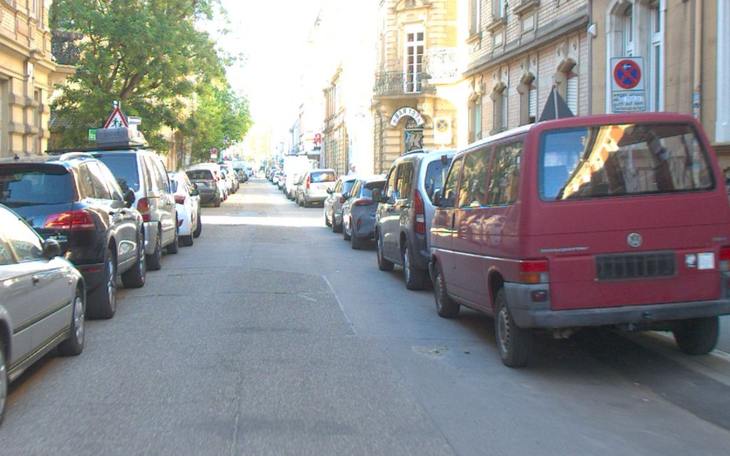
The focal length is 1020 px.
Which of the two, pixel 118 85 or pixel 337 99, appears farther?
pixel 337 99

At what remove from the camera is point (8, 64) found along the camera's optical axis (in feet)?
76.6

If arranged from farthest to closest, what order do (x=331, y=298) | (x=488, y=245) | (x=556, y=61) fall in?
(x=556, y=61)
(x=331, y=298)
(x=488, y=245)

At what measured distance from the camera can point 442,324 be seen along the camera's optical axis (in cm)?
1073

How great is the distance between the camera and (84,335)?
8.63 meters

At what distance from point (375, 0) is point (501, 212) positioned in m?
44.2

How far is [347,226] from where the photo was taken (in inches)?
938

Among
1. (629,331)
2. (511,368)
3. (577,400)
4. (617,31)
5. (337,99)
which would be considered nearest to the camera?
(577,400)

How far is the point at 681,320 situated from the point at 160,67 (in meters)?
34.8

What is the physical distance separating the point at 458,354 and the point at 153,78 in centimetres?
3643

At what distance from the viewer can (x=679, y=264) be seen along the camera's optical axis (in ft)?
26.2

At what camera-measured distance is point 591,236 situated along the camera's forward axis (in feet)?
26.0

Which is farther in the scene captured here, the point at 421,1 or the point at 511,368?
the point at 421,1

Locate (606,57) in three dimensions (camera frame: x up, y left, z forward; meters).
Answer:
(2.73, -4.02, 17.24)

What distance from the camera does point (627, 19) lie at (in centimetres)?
1687

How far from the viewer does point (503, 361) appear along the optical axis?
8613mm

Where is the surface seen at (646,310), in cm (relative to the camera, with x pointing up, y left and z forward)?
(-59, -212, 791)

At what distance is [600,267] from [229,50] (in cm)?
4475

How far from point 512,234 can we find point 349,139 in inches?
2366

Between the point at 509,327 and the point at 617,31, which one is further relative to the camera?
the point at 617,31

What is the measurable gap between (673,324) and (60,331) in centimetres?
508

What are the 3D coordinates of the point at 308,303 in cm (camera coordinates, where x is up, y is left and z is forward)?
(-84, 67, 1200)

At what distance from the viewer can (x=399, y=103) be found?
4515 centimetres
